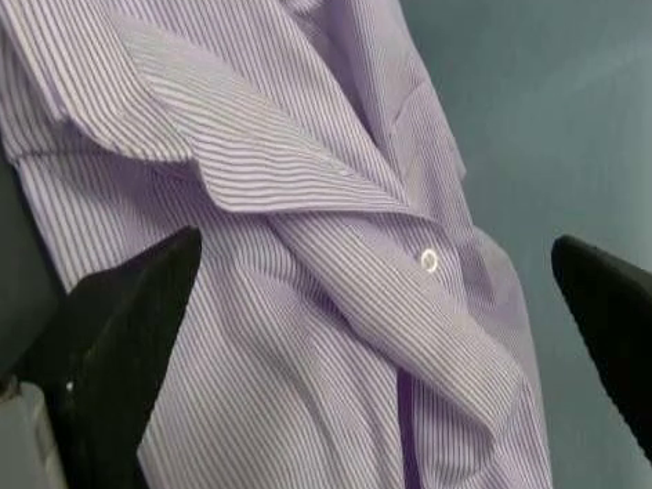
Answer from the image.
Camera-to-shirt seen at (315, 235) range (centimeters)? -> 17.5 centimeters.
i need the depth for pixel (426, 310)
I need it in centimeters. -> 18.7 centimeters.
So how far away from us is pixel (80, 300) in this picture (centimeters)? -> 9.0 centimeters.
